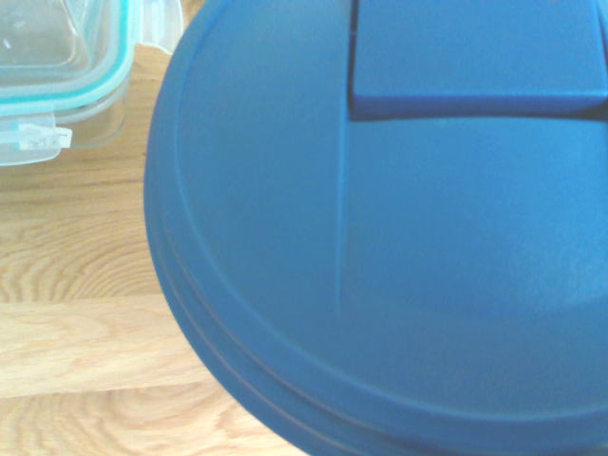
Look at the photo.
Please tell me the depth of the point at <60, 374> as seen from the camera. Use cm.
30.6 cm
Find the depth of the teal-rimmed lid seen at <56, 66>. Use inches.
13.6 in
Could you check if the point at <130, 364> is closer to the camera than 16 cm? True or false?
false
